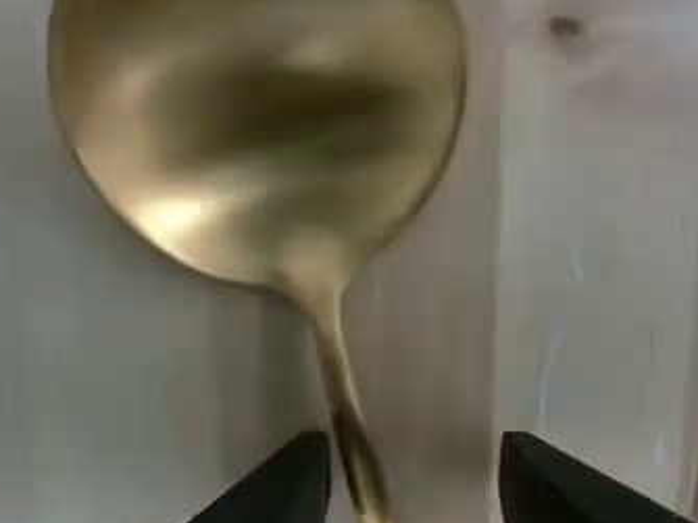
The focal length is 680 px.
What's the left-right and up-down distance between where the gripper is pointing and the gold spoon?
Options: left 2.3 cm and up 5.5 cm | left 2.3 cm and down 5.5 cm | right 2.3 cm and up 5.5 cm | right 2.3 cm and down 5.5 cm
left 2.3 cm and up 5.5 cm

